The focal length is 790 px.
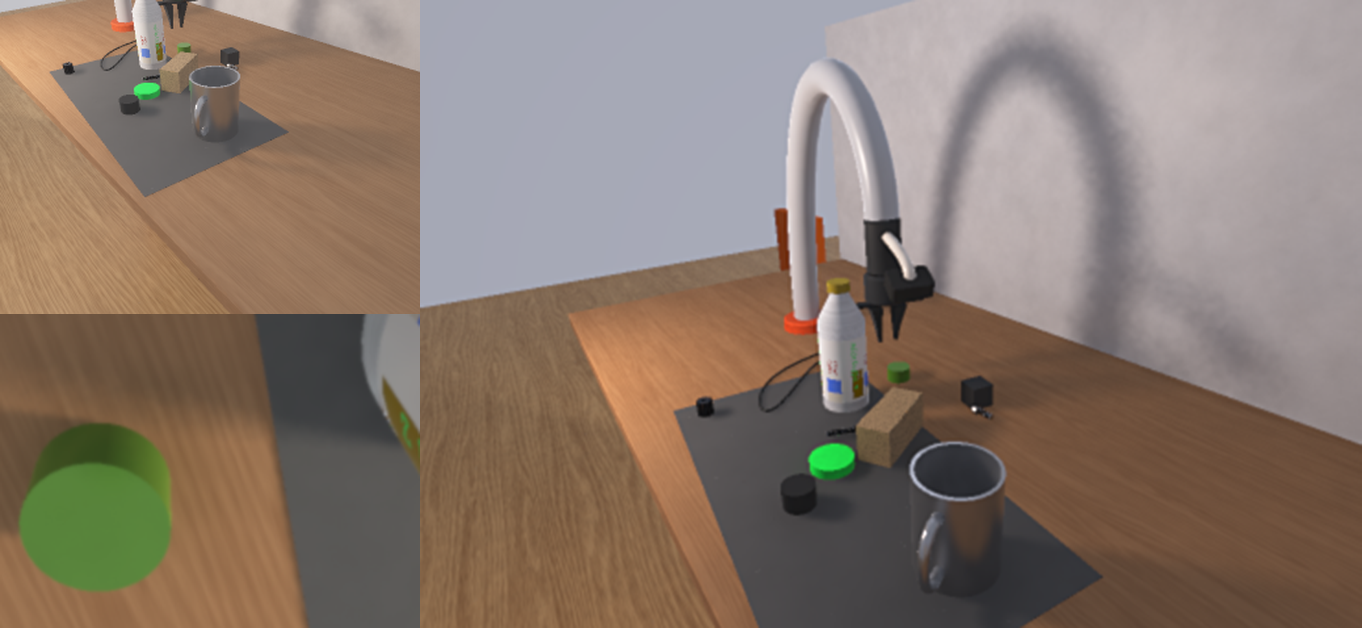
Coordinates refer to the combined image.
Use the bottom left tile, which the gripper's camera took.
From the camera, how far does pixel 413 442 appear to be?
0.480ft

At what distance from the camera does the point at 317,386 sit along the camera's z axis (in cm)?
18.5

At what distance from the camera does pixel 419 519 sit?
0.20 m

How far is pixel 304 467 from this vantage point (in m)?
0.20

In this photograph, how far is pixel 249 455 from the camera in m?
0.19

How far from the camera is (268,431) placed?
0.625 ft

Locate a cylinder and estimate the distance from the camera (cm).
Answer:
(98, 508), 17.5 cm

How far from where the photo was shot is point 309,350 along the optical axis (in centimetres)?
18.0
